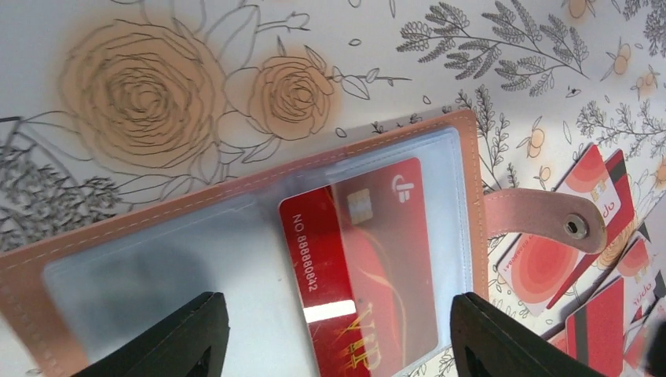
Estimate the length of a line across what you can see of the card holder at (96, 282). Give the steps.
Actual size: about 18.2 cm
Opposite edges: (36, 362), (575, 197)
Size in pixels = sqrt((575 - 36)^2 + (362 - 197)^2) = 564 px
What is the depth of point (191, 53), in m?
0.094
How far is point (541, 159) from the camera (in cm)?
16.3
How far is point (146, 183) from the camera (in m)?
0.096
